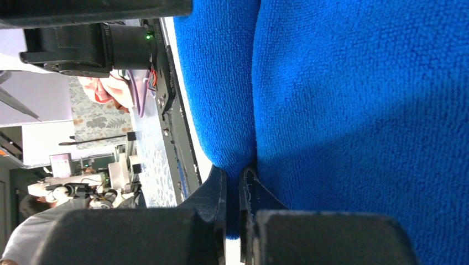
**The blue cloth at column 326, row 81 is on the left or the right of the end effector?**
Right

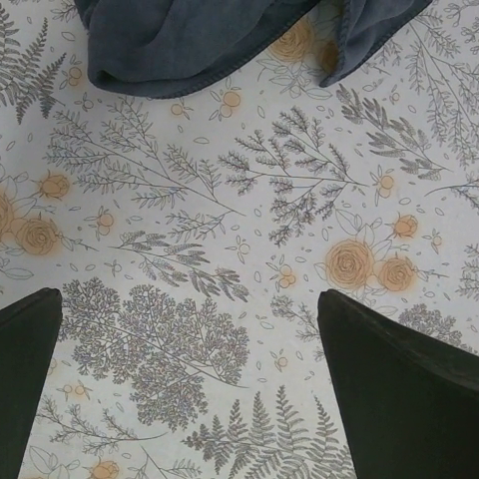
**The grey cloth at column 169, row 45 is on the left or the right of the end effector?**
Left

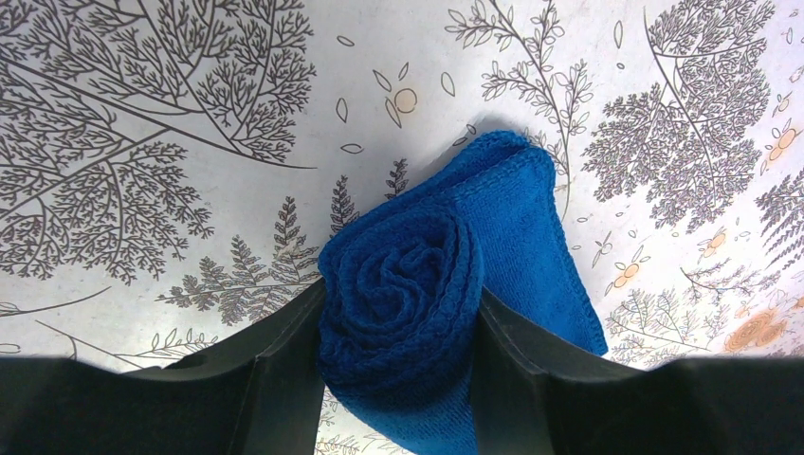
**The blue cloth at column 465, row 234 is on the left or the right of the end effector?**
Right

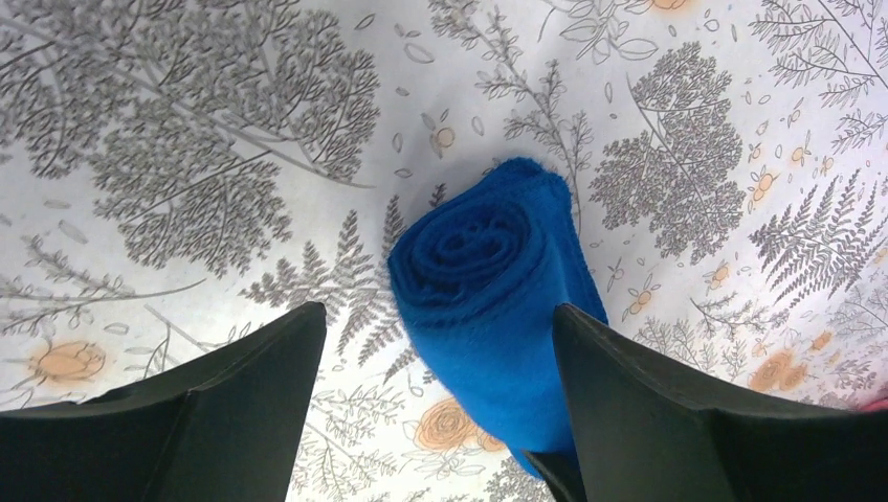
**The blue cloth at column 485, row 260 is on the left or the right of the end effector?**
Right

